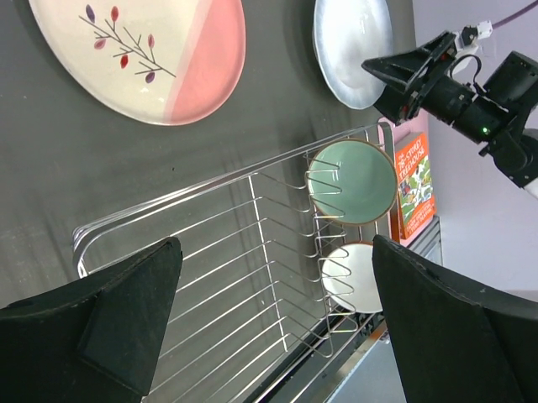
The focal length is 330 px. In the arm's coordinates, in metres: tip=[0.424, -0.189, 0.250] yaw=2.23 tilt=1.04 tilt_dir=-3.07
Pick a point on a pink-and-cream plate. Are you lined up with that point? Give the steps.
Pink-and-cream plate: at (143, 50)
Going straight down, the gripper lands at: (117, 211)
Offset right in the picture ≈ 0.024 m
Offset up in the picture ≈ 0.155 m
Picture right, in the arm's axes = (cos(yaw), sin(yaw)) = (cos(2.23), sin(2.23)) = (-0.612, 0.790)
Picture up, in the arm's axes = (-sin(yaw), cos(yaw)) = (-0.790, -0.612)
Move = offset right × picture right + offset up × picture up = 0.024 × (-0.612, 0.790) + 0.155 × (-0.790, -0.612) = (-0.137, -0.076) m
Goal = tip + move = (0.424, -0.189) + (-0.137, -0.076) = (0.287, -0.265) m
Distance to move = √((-0.137)² + (-0.076)²) = 0.157 m
Lined up (within 0.02 m)? 0.157 ≥ 0.02, so no
